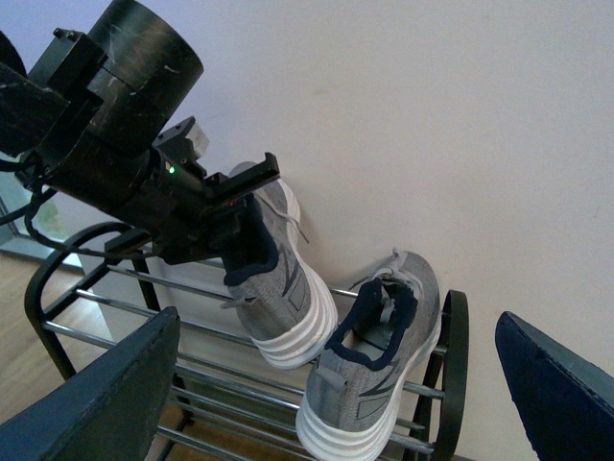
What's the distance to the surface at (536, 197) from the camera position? Approximately 16.6 inches
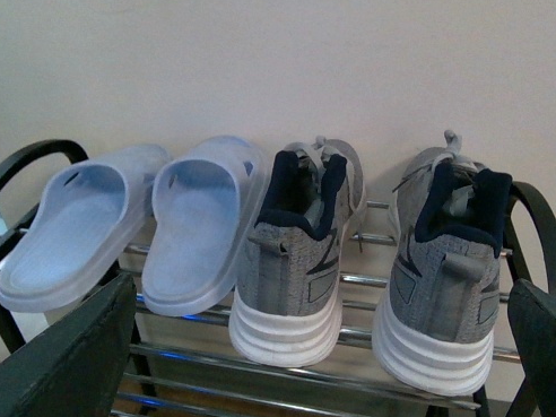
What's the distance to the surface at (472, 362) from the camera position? Approximately 10.6 inches
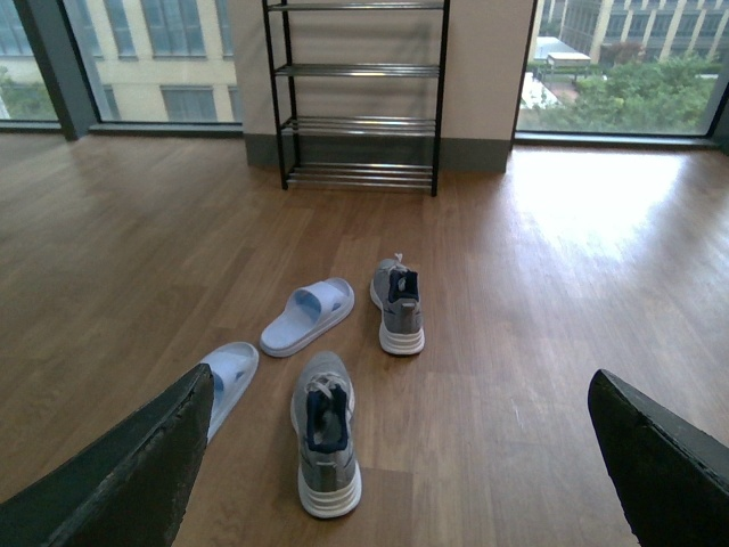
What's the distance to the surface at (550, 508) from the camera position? Approximately 23.6 inches
